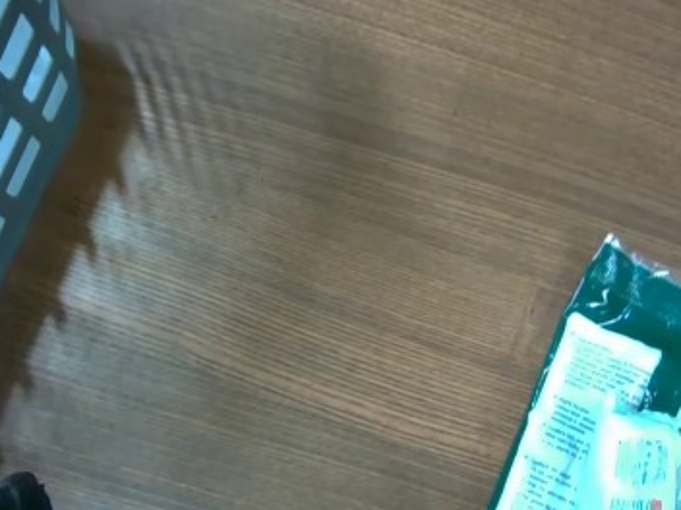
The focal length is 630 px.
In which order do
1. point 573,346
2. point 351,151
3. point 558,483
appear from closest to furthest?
1. point 558,483
2. point 573,346
3. point 351,151

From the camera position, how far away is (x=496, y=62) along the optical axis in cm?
35.0

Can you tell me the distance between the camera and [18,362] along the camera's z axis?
31.3 cm

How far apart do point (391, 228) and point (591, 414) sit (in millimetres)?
137

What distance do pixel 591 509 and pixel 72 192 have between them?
11.67 inches

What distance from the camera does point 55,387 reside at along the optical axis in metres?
0.312

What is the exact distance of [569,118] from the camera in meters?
0.346

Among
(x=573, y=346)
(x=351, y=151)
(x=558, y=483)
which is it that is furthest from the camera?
(x=351, y=151)

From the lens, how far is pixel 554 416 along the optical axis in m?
0.300

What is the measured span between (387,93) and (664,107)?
0.159m

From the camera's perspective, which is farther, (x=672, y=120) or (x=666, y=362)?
(x=672, y=120)

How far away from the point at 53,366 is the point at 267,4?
8.63 inches

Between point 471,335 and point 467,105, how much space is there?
12.6 centimetres

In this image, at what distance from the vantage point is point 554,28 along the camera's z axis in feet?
1.165

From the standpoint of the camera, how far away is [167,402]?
0.312 metres

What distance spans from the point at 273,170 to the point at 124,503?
180mm

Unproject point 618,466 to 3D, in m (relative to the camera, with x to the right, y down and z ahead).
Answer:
(0.126, 0.096, 0.272)

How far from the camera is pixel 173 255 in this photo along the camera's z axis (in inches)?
12.80

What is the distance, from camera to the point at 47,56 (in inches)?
10.40

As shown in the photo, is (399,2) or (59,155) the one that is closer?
(59,155)

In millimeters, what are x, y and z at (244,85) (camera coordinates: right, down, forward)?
(-50, -90, 342)

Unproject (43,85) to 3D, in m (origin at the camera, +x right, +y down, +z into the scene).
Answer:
(-0.122, -0.070, 0.270)

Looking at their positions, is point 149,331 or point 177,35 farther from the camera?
point 177,35
